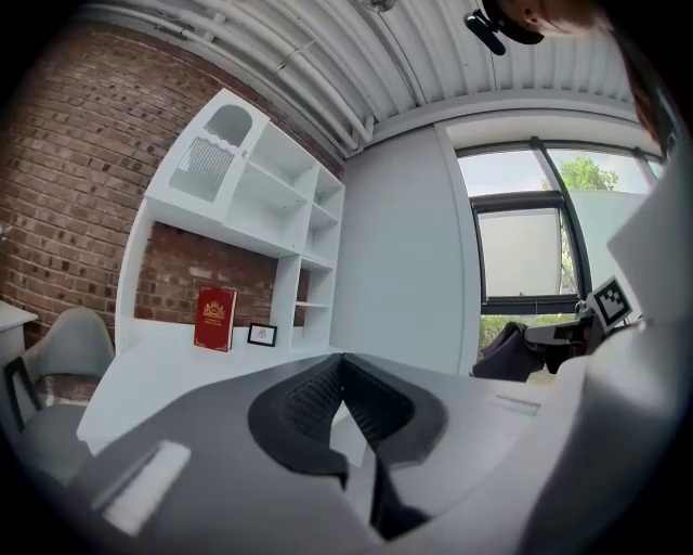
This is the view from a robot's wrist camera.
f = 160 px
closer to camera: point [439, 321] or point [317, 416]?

point [317, 416]

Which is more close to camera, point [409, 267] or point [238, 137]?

point [238, 137]

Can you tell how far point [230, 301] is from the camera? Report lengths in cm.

62.0

